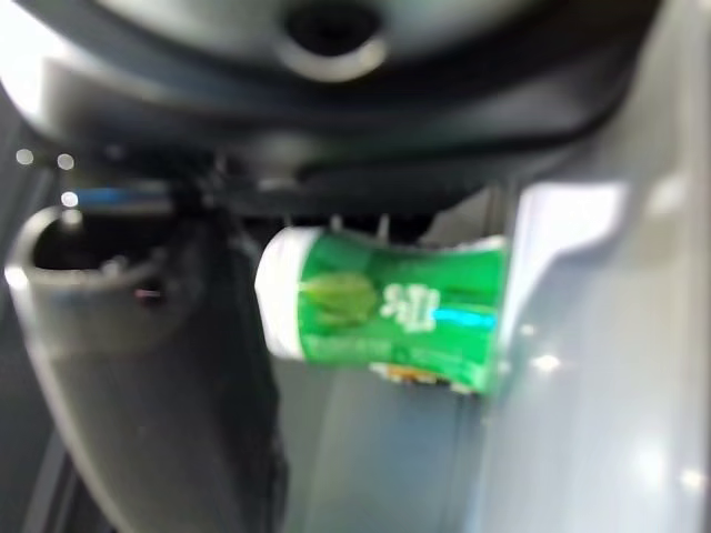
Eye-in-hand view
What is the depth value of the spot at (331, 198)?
~0.065 meters
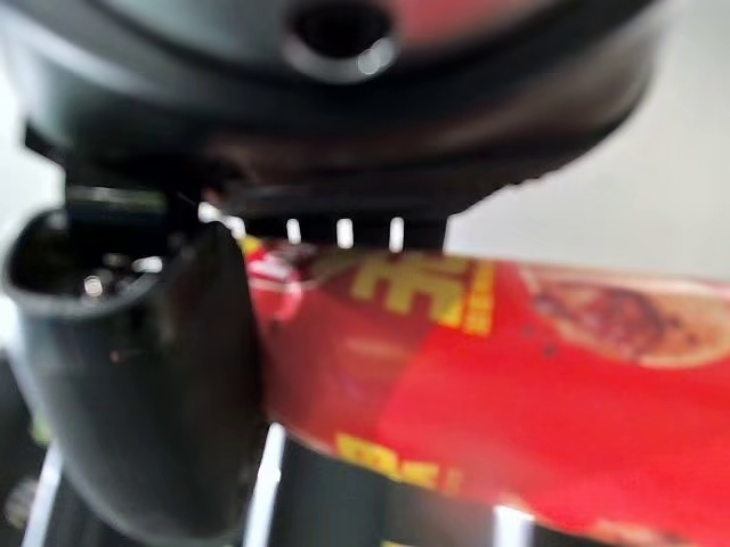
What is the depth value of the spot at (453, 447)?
~0.077 meters
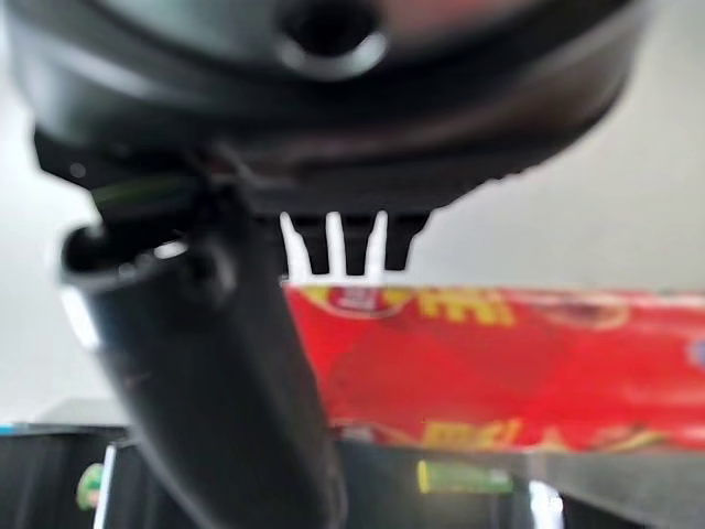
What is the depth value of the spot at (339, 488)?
~0.096 meters
